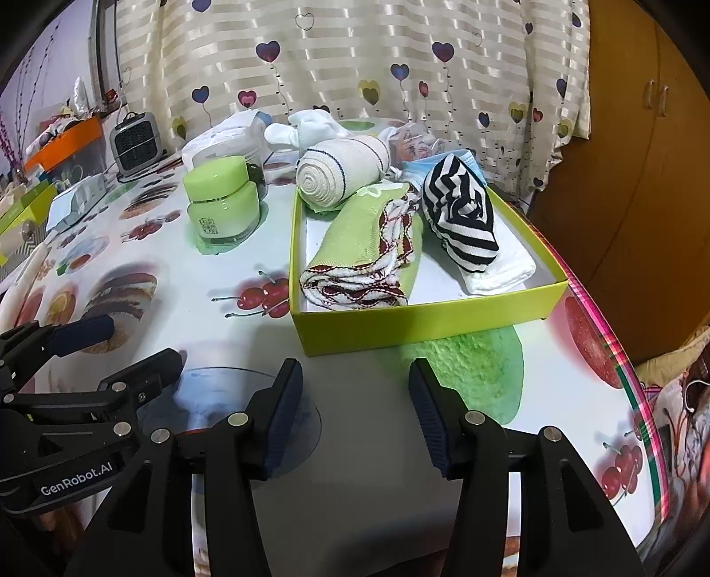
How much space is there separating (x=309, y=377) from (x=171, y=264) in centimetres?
15.6

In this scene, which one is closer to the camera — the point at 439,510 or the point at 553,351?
the point at 439,510

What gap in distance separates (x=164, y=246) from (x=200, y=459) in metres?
0.215

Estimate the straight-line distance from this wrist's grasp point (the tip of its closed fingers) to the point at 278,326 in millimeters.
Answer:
50

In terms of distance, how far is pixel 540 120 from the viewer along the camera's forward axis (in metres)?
0.562

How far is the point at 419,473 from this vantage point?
94 millimetres

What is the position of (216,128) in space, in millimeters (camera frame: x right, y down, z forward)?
(-162, -201, 249)

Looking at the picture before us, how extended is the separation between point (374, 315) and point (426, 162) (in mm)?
152

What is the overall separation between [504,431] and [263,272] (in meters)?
0.164

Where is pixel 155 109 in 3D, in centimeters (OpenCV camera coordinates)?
(-49.9, -47.4, 42.4)

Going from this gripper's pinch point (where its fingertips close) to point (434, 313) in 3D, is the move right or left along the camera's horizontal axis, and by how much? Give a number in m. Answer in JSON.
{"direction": "right", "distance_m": 0.035}

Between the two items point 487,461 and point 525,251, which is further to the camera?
point 525,251

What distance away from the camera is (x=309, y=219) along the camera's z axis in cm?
21.2

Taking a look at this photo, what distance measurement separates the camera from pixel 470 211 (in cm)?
13.4

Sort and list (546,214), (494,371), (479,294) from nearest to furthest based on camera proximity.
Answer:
(494,371) < (479,294) < (546,214)

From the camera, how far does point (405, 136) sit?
20.6 cm

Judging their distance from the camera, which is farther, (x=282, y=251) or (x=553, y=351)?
(x=282, y=251)

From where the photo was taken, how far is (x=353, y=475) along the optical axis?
0.094 metres

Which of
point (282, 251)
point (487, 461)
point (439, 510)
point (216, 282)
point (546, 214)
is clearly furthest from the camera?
point (546, 214)

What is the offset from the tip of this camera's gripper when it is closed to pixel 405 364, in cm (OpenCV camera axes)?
(2.5, -0.4, 0.1)

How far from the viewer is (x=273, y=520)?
7.9 cm

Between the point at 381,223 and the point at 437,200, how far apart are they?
1.83 inches

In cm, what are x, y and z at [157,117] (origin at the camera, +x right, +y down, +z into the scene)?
(-49.8, -45.8, 44.4)

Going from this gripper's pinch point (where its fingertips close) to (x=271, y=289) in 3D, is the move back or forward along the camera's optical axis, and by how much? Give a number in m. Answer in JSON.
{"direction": "forward", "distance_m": 0.037}

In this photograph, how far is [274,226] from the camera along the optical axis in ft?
0.706

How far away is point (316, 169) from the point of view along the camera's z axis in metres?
0.165

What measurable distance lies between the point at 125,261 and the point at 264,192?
0.161 m
